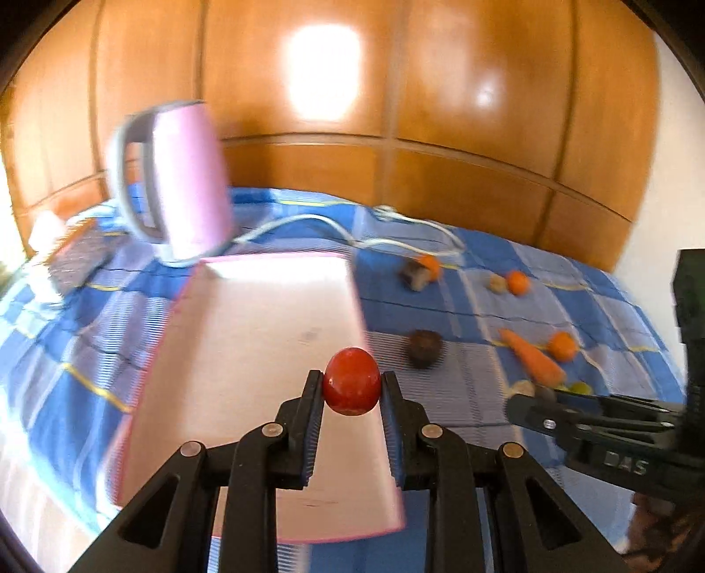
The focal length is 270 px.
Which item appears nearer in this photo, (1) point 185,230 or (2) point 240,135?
(1) point 185,230

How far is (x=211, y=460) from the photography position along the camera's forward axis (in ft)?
0.212

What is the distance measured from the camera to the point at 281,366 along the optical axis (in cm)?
23.0

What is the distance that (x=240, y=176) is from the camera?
1.563 ft

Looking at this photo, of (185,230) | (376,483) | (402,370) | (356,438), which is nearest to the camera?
(376,483)

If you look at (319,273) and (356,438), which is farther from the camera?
(319,273)

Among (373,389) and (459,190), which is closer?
(373,389)

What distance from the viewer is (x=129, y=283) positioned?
0.312m

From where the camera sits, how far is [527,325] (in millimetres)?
308

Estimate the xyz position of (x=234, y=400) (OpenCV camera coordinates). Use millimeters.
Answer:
(-95, 76, 198)

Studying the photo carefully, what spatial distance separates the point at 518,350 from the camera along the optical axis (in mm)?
257

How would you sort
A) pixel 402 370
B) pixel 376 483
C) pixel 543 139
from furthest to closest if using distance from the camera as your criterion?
pixel 543 139 → pixel 402 370 → pixel 376 483

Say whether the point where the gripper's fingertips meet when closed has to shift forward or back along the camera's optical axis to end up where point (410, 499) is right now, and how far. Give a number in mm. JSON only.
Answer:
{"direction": "forward", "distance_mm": 19}

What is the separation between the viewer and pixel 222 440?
169 millimetres

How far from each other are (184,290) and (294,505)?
0.242 metres

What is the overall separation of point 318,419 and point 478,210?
1.793ft

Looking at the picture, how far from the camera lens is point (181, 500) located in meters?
0.043

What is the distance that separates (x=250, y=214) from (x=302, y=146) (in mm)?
166

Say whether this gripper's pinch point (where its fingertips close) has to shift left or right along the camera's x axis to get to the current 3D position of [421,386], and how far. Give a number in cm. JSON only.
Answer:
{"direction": "right", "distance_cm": 6.4}

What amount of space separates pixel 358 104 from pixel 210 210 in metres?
0.313

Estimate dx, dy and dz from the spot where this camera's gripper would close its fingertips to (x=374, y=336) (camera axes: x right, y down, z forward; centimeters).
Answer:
(2.4, -0.5, 14.3)

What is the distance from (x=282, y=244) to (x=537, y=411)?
1.193 ft

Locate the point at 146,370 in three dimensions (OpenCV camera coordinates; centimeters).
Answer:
(-17.0, 5.3, 17.4)

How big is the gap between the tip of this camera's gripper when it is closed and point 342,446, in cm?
8.2

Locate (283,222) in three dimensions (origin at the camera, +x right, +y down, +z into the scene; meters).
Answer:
(-0.116, -0.146, 0.443)

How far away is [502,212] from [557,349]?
35.7 centimetres

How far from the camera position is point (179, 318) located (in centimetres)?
24.1
